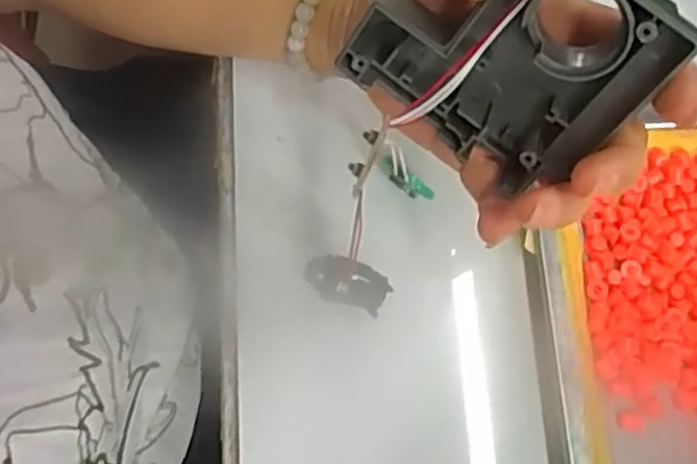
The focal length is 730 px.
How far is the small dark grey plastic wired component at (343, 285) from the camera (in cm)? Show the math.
Edge pixels: (306, 267), (387, 296)
Real span ≈ 3.4 cm
Apparent span = √((387 − 306)² + (296 − 267)²) = 86 px
Depth = focal length × real span / apparent span = 730 × 3.4 / 86 = 28.9 cm
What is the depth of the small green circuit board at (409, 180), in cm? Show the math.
Edge pixels: (382, 158), (430, 200)
Real span ≈ 2.8 cm
Apparent span = √((430 − 382)² + (200 − 158)²) = 64 px
Depth = focal length × real span / apparent span = 730 × 2.8 / 64 = 31.9 cm
